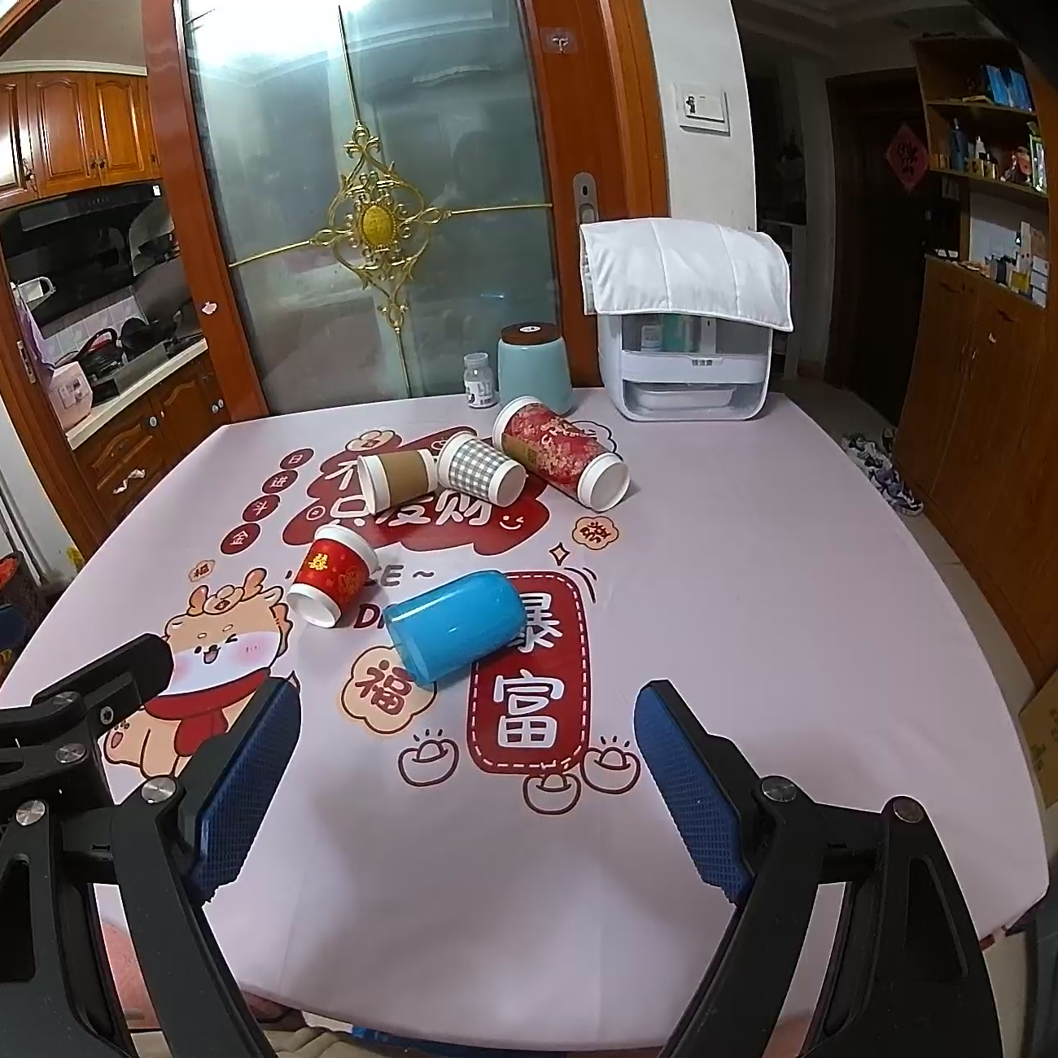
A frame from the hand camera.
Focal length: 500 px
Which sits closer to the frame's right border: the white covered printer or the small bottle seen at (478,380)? The white covered printer.
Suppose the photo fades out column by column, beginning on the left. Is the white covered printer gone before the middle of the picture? No.
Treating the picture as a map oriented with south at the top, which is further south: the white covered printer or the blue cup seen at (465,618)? The white covered printer.
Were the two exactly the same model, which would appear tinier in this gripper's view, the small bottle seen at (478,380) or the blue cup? The small bottle.
